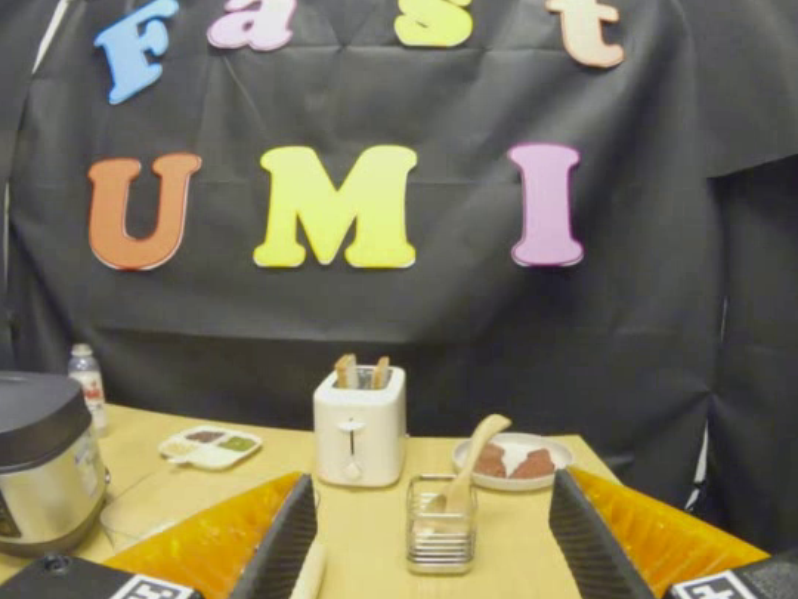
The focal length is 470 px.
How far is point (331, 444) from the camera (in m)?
0.63
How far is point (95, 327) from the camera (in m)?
0.92
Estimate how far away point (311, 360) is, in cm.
97.7
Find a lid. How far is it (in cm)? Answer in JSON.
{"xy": [31, 419], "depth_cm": 33.1}
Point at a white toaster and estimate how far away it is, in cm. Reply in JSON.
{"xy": [359, 414], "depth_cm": 62.5}
